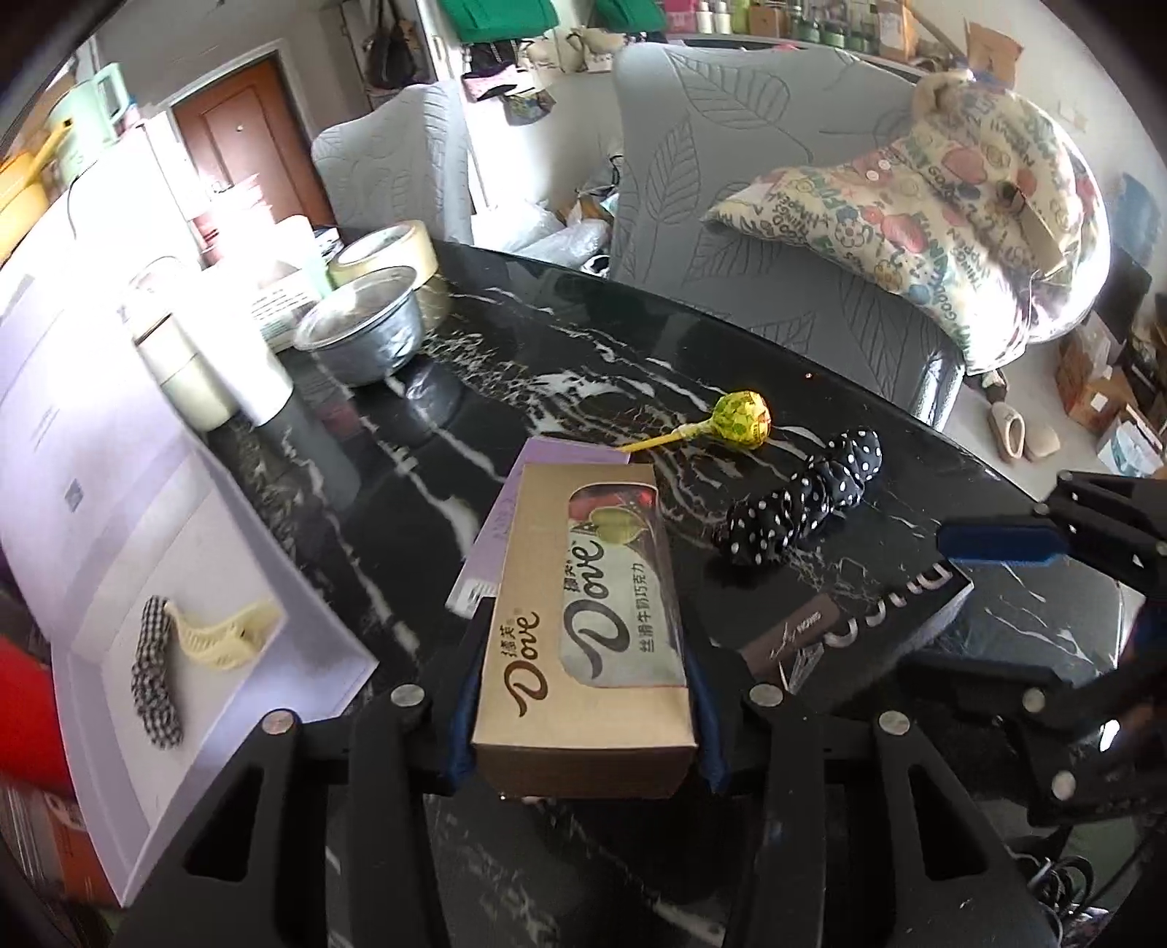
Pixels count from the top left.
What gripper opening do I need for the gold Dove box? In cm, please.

4.2 centimeters.

